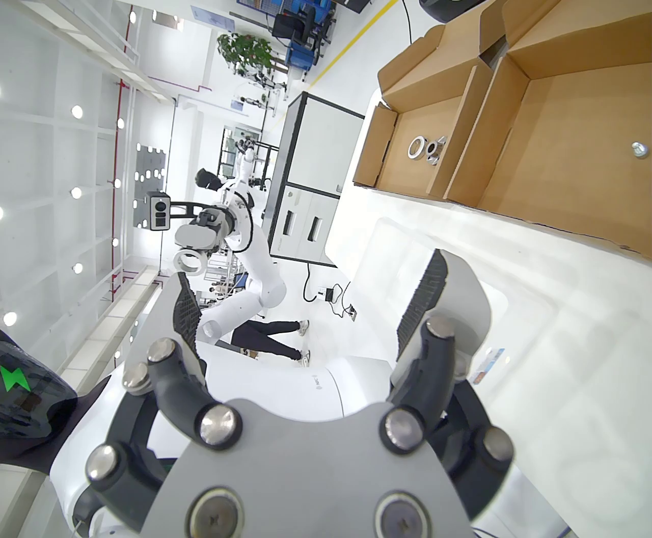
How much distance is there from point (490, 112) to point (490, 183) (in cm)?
10.3

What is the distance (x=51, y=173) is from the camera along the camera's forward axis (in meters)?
3.58

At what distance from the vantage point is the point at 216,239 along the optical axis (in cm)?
41.2

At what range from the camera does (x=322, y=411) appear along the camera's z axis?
0.44 m

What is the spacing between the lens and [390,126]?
0.64 meters

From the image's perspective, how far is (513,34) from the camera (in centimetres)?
28.9

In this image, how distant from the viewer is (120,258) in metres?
5.72

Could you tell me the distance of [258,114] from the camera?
5.64 m

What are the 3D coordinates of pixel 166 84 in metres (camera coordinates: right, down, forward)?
(-3.165, -3.903, 5.202)

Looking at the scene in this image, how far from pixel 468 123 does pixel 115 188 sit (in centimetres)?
686.2

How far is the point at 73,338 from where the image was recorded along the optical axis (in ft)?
15.09

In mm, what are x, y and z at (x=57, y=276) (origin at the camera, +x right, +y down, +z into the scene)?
(-4371, 251, 4074)

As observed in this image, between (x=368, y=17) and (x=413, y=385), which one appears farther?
(x=368, y=17)

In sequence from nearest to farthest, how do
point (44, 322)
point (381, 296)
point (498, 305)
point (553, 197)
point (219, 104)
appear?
point (553, 197) < point (498, 305) < point (381, 296) < point (44, 322) < point (219, 104)

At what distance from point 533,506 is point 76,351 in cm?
683.8

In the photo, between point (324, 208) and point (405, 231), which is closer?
point (405, 231)

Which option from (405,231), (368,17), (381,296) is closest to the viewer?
(405,231)

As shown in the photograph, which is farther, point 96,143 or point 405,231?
point 96,143

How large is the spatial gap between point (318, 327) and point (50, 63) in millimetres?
5162

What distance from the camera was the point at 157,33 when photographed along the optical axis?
4.68 m

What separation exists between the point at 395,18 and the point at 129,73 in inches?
193.16

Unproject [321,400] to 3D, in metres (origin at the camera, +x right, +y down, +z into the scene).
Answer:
(0.018, 0.260, 0.452)

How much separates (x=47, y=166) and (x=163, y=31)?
3.63 metres
